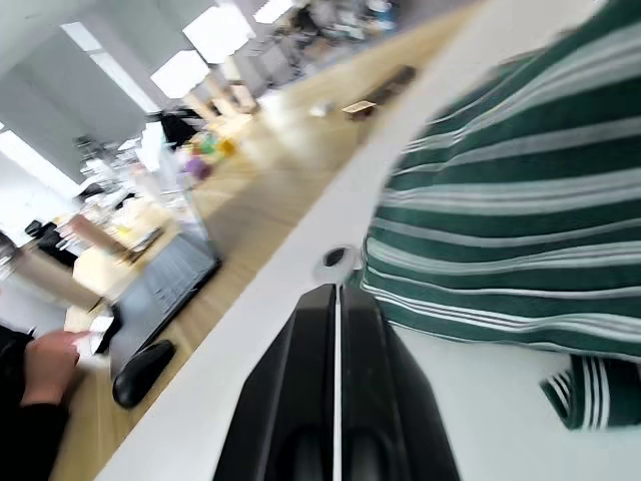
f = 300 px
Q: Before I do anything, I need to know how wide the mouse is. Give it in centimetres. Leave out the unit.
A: 5
